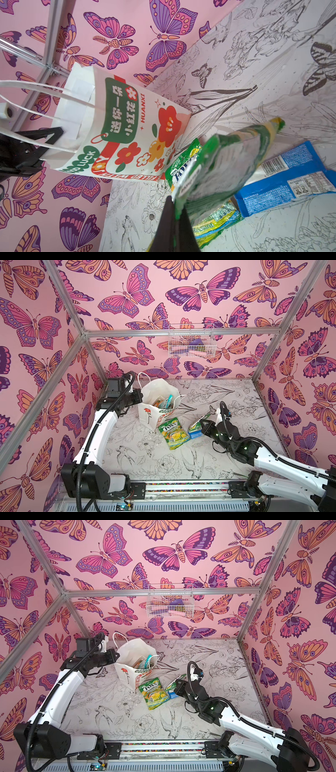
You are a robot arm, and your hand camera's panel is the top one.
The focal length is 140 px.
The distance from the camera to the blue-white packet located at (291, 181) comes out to 19 cm.
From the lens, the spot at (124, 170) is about 27 cm away.
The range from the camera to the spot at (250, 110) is 28 cm.
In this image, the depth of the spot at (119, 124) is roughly 21 cm.
